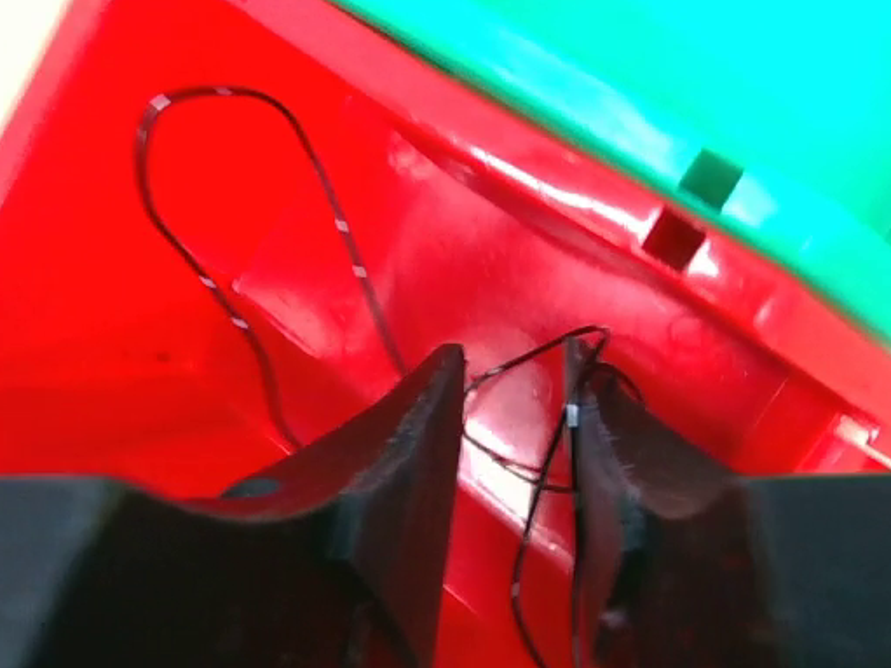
The axial distance from the jaws to the red bin near (81,334) is 0.014 meters.
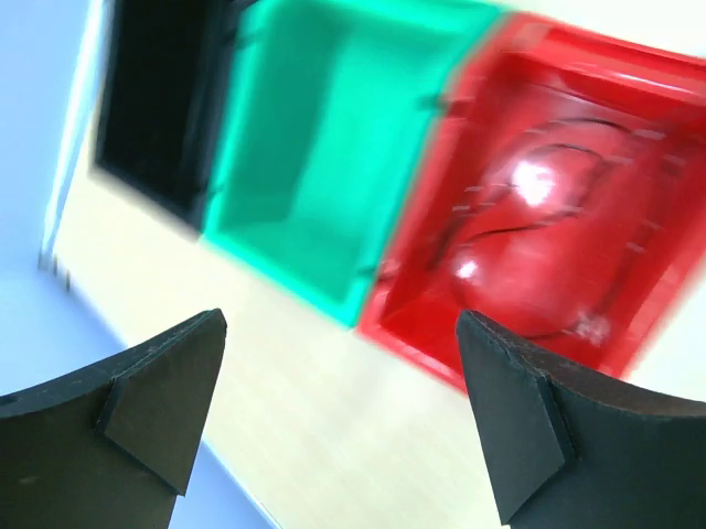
The axial distance from the jaws to the red bin near (552,211) is 0.104 meters.
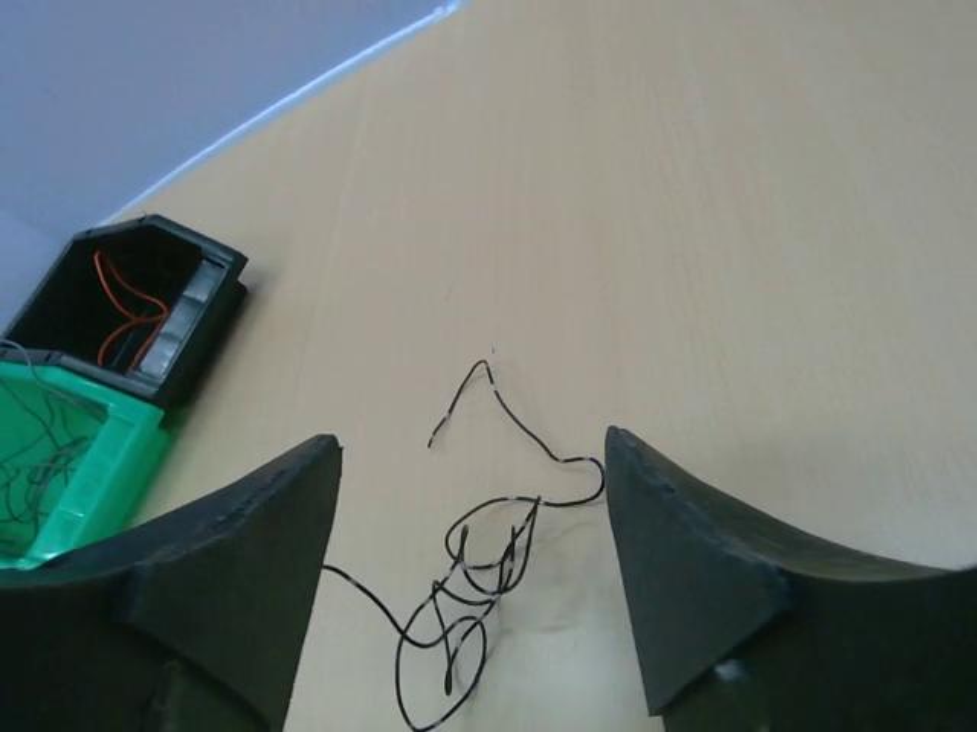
The axial distance from the jaws to the green bin near (61,458) is 0.157 meters.
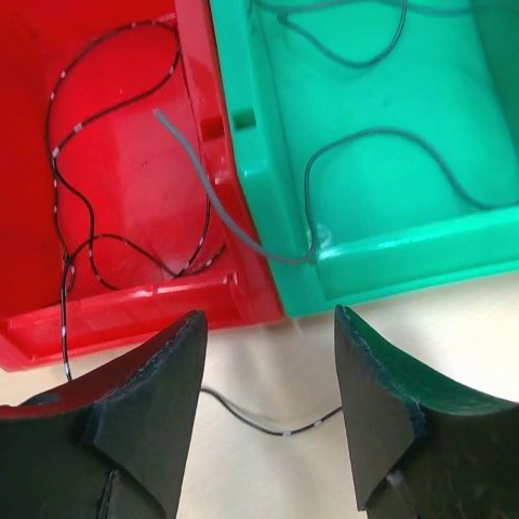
The axial distance from the jaws to the red bin near (0,163) is 0.075 meters.
